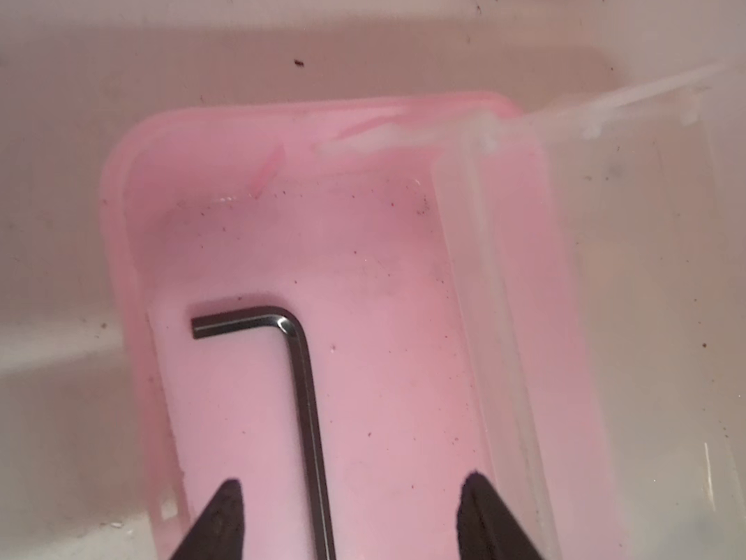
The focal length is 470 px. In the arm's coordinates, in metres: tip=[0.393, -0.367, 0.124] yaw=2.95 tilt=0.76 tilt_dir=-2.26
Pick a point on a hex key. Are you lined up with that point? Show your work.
Hex key: pixel (303, 396)
Spot straight below the gripper: (237, 422)
Offset right in the image ≈ 0.027 m
Offset up in the image ≈ 0.008 m
Image right, in the arm's axes = (cos(yaw), sin(yaw)) = (cos(2.95), sin(2.95)) = (-0.982, 0.190)
Image up, in the arm's axes = (-sin(yaw), cos(yaw)) = (-0.190, -0.982)
Move = offset right * image right + offset up * image up = 0.027 * (-0.982, 0.190) + 0.008 * (-0.190, -0.982) = (-0.028, -0.003) m
Target = tip + move = (0.393, -0.367) + (-0.028, -0.003) = (0.365, -0.370) m
Distance to move = sqrt((-0.028)^2 + (-0.003)^2) = 0.028 m
Lined up (within 0.02 m)? 0.028 >= 0.02, so no
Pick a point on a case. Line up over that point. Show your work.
Case: pixel (399, 278)
Spot straight below the gripper: (237, 422)
Offset right in the image ≈ 0.076 m
Offset up in the image ≈ 0.056 m
Image right, in the arm's axes = (cos(yaw), sin(yaw)) = (cos(2.95), sin(2.95)) = (-0.982, 0.190)
Image up, in the arm's axes = (-sin(yaw), cos(yaw)) = (-0.190, -0.982)
Move = offset right * image right + offset up * image up = 0.076 * (-0.982, 0.190) + 0.056 * (-0.190, -0.982) = (-0.085, -0.041) m
Target = tip + move = (0.393, -0.367) + (-0.085, -0.041) = (0.308, -0.408) m
Distance to move = sqrt((-0.085)^2 + (-0.041)^2) = 0.094 m
Lined up already (within 0.02 m)? 0.094 >= 0.02, so no
